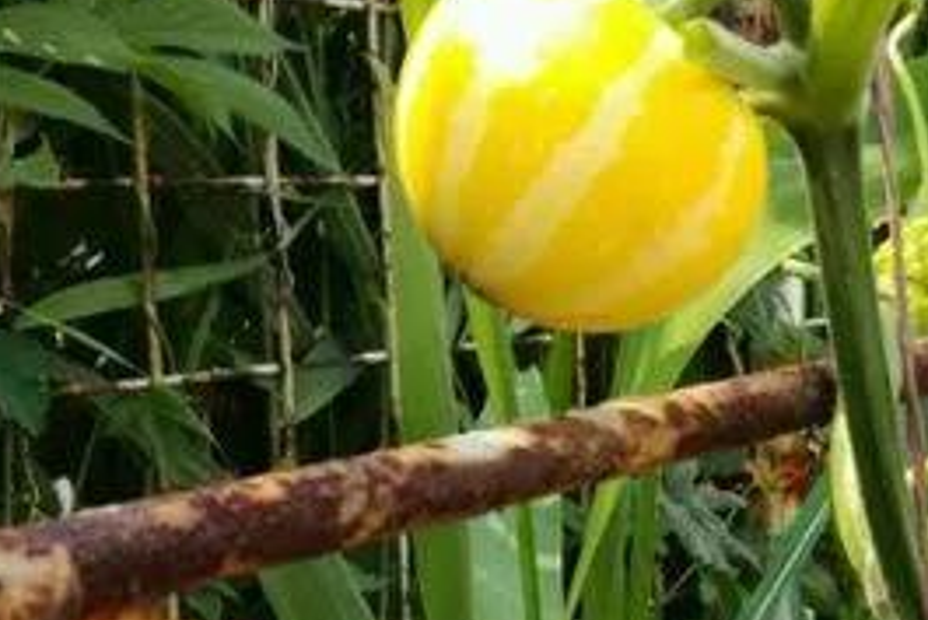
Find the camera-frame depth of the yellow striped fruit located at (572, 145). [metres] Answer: Measured from the camera, the yellow striped fruit located at (572, 145) is 0.825 m away.
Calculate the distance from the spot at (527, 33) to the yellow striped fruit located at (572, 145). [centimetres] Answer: A string stretched from the spot at (527, 33) to the yellow striped fruit located at (572, 145) would measure 2.8 cm.
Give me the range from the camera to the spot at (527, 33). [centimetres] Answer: Relative to the camera, the spot at (527, 33) sits at a depth of 82.1 cm.
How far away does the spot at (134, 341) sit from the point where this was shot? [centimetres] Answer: The spot at (134, 341) has a depth from the camera of 158.1 cm.
